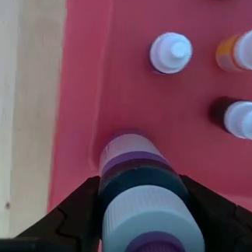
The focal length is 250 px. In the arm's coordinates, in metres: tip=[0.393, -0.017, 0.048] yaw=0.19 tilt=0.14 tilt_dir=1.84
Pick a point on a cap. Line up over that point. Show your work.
Cap: pixel (148, 206)
Spot straight below the gripper: (135, 182)
Offset right in the picture ≈ -0.001 m
Offset up in the picture ≈ 0.011 m (measured parallel to the ground, though from here the point appears below the landing spot)
Picture right, in the arm's axes = (cos(yaw), sin(yaw)) = (cos(0.19), sin(0.19)) = (0.982, 0.189)
Picture up, in the arm's axes = (-sin(yaw), cos(yaw)) = (-0.189, 0.982)
Move = offset right · picture right + offset up · picture up = -0.001 · (0.982, 0.189) + 0.011 · (-0.189, 0.982) = (-0.003, 0.011) m
New position = tip + move = (0.393, -0.017) + (-0.003, 0.011) = (0.390, -0.006) m
Distance to move = √((-0.003)² + 0.011²) = 0.011 m
Lined up to begin with (within 0.02 m)? 0.011 < 0.02, so yes
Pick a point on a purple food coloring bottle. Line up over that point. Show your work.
Purple food coloring bottle: pixel (129, 162)
Spot straight below the gripper: (135, 182)
Offset right in the picture ≈ -0.004 m
Offset up in the picture ≈ 0.015 m
Picture right, in the arm's axes = (cos(yaw), sin(yaw)) = (cos(0.19), sin(0.19)) = (0.982, 0.189)
Picture up, in the arm's axes = (-sin(yaw), cos(yaw)) = (-0.189, 0.982)
Move = offset right · picture right + offset up · picture up = -0.004 · (0.982, 0.189) + 0.015 · (-0.189, 0.982) = (-0.007, 0.014) m
New position = tip + move = (0.393, -0.017) + (-0.007, 0.014) = (0.386, -0.003) m
Distance to move = √((-0.007)² + 0.014²) = 0.016 m
Lined up to begin with (within 0.02 m)? 0.016 < 0.02, so yes
